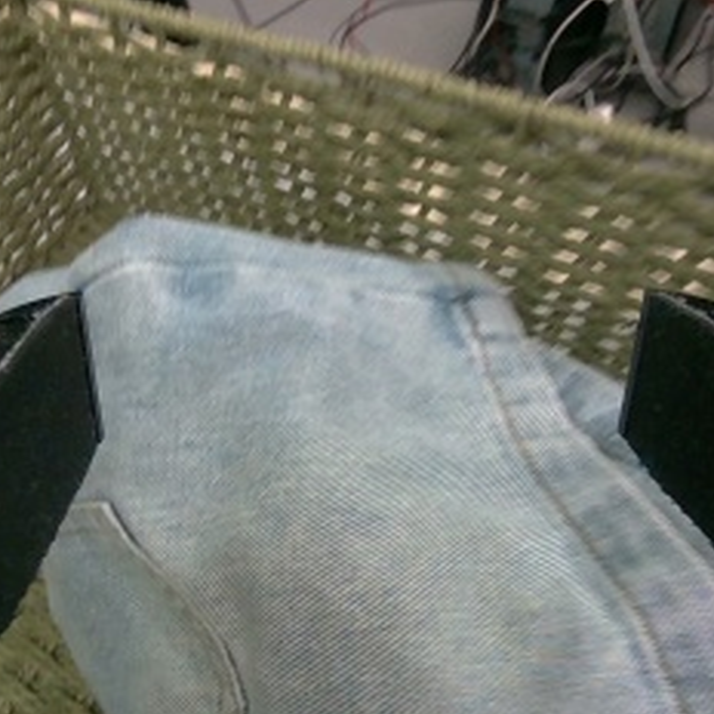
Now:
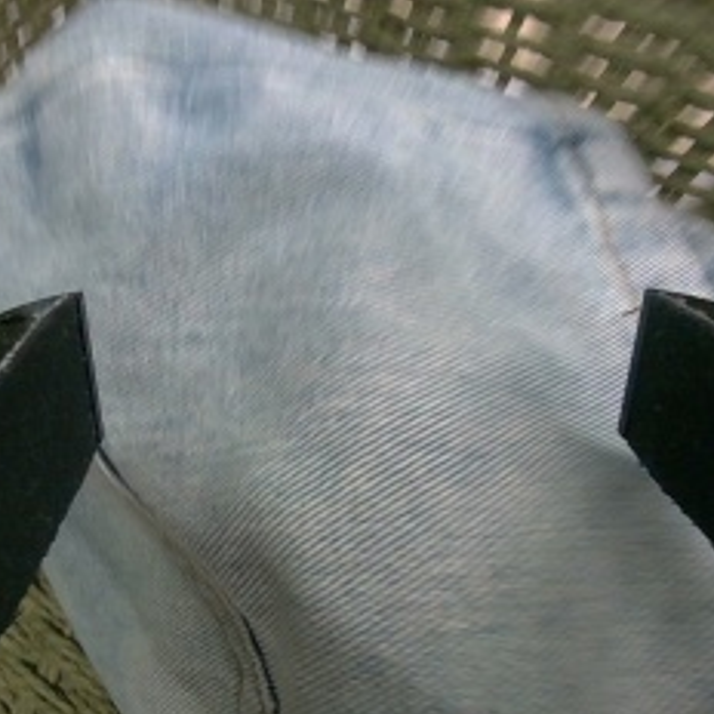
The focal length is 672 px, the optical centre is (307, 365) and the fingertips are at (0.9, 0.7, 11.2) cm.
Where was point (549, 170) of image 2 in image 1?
[445, 320]
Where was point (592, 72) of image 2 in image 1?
[481, 245]
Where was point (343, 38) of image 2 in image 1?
[306, 236]
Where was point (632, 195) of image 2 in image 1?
[508, 335]
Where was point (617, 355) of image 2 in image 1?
[491, 451]
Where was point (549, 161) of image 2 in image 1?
[445, 314]
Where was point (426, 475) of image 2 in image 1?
[342, 529]
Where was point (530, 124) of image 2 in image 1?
[431, 288]
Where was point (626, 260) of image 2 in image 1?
[500, 383]
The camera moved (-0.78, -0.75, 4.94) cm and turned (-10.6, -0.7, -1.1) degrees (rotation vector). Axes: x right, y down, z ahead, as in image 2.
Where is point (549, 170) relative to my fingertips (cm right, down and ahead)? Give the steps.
Match in image 1: (445, 320)
Lens distortion: small
Without the rotation = (445, 320) rotated by (10.6, 0.7, 1.1) degrees = (460, 195)
Disparity in x = 460 - 549 = -89 px
Pixels from centre = 460 - 307 = 153 px
Depth = (focal length * move right - pixels from centre * move ahead) / disparity = (672 * (-0.78) - 153 * 4.94) / (-89) = (-524.16 - 755.82) / (-89) = -1279.98 / (-89) = 14.4 cm
Right of the camera = (x - centre x) * depth / focal length = (549 - 307) * 14.4 / 672 = 5.2 cm
Down from the camera = (y - centre y) * depth / focal length = (170 - 365) * 14.4 / 672 = -4.2 cm
From the fingertips = (right, down, depth) - fingertips = (5.2, -4.2, 14.4) - (0.9, 0.7, 11.2) = (4.3, -4.9, 3.2) cm
Between the fingers? no
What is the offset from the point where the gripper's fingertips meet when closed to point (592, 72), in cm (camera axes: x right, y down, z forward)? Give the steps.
Match in image 1: (481, 245)
Lens distortion: small
Without the rotation = (481, 245) rotated by (10.6, 0.7, 1.1) degrees = (503, 114)
Disparity in x = 503 - 592 = -89 px
Pixels from centre = 503 - 307 = 196 px
Depth = (focal length * move right - pixels from centre * move ahead) / disparity = (672 * (-0.78) - 196 * 4.94) / (-89) = (-524.16 - 968.24) / (-89) = -1492.4 / (-89) = 16.8 cm
Right of the camera ≈ 7.2 cm
Down from the camera ≈ -7.4 cm
From the fingertips = (right, down, depth) - fingertips = (7.2, -7.4, 16.8) - (0.9, 0.7, 11.2) = (6.3, -8.1, 5.6) cm
Between the fingers? no
